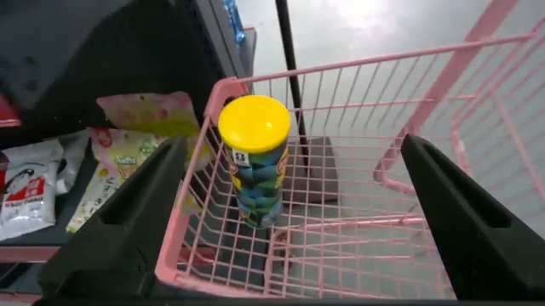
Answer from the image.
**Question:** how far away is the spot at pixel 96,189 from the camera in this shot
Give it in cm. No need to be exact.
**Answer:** 61 cm

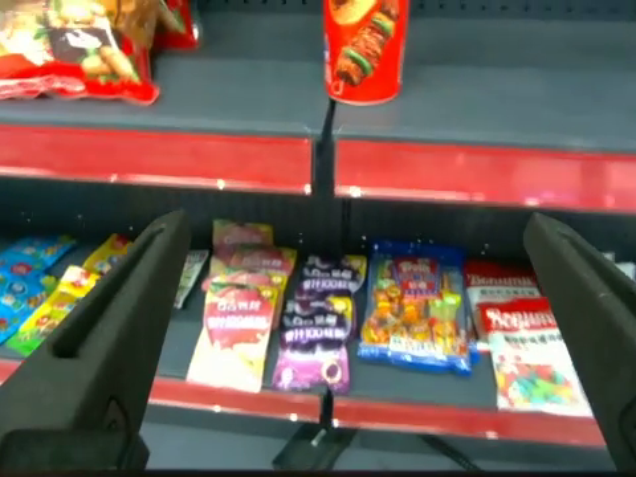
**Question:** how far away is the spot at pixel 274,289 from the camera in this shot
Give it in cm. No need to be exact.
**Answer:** 70 cm

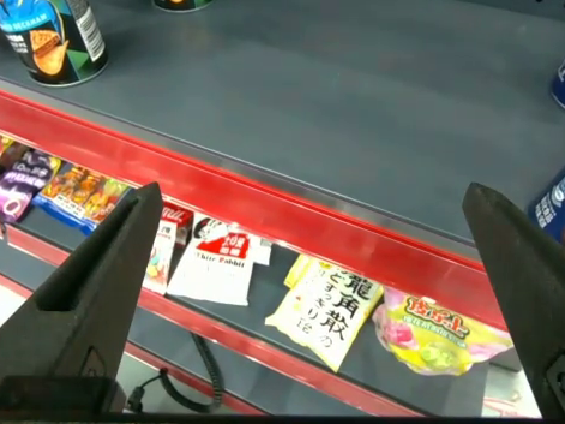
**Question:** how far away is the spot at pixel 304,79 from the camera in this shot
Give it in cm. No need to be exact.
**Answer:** 33 cm

